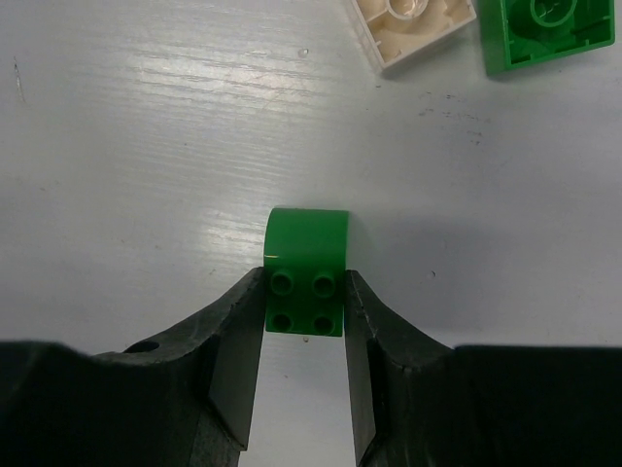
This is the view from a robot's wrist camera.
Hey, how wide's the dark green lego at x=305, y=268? 2.8 cm
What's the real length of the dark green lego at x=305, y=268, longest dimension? 4.6 cm
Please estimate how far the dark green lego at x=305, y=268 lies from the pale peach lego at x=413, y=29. 8.5 cm
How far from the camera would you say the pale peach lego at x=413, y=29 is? 12.0 cm
